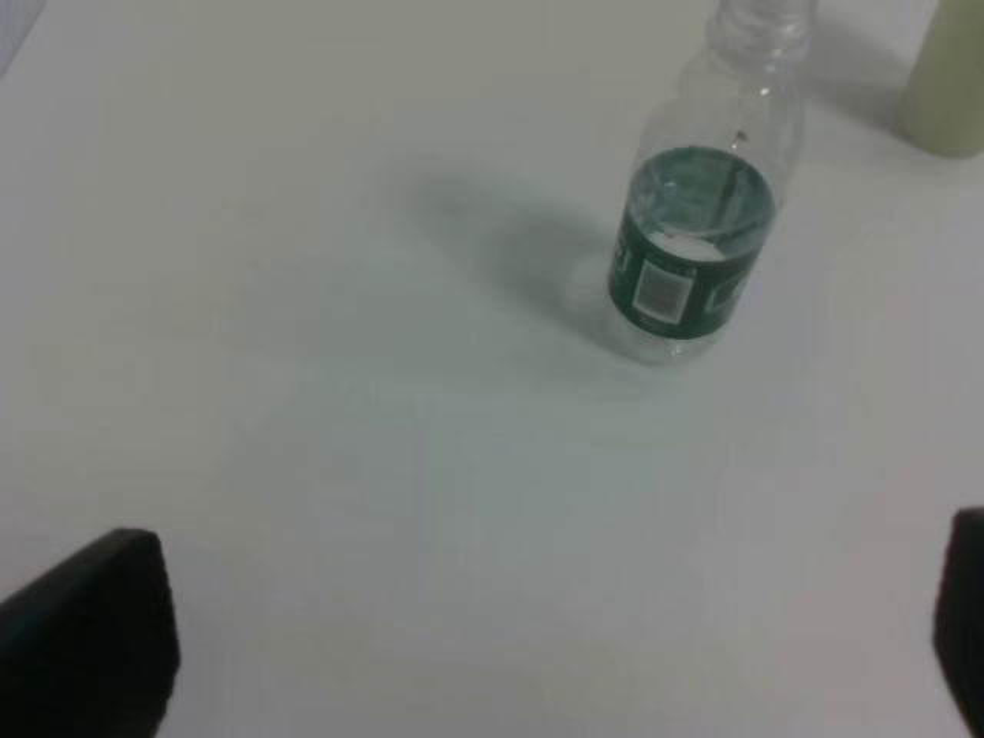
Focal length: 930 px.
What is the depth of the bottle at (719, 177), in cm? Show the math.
Physical span: about 5.6 cm
Edges: (640, 151), (783, 199)
Apparent span = sqrt((783 - 640)^2 + (199 - 151)^2) = 151 px
Distance from the camera = focal length * physical span / apparent span = 930 * 5.6 / 151 = 34.5 cm
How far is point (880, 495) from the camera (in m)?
0.375
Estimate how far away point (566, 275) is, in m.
0.443
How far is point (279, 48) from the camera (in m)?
0.544
